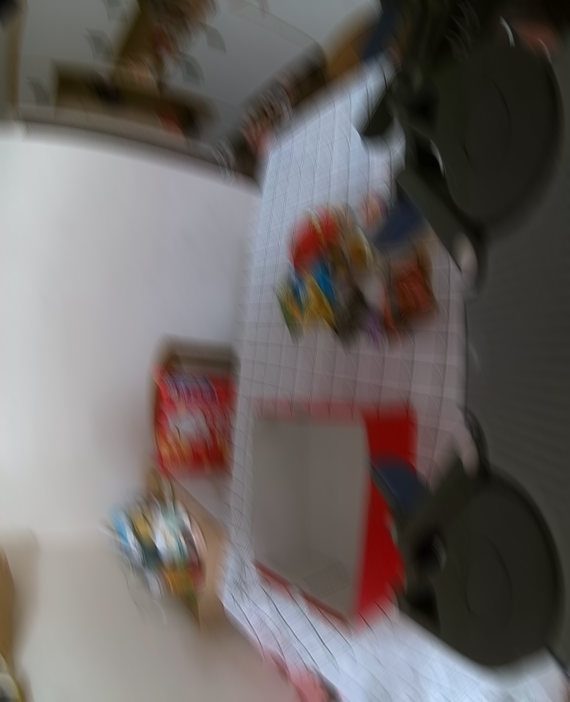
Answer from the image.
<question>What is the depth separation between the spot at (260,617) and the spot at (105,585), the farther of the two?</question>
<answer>19.1 cm</answer>
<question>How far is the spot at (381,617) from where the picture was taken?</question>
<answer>35.3 cm</answer>
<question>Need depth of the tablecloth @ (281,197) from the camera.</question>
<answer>64.3 cm</answer>
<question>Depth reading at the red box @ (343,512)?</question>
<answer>45.1 cm</answer>
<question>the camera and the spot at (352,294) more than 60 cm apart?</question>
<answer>nope</answer>
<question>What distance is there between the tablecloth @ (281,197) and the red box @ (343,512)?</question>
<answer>61.3 cm</answer>
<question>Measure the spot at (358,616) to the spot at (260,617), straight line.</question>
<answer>37.7 cm</answer>
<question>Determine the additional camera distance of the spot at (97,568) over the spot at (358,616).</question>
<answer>50.9 cm</answer>
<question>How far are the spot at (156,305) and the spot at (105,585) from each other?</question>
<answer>103.5 cm</answer>
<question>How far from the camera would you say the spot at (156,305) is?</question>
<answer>117.6 cm</answer>
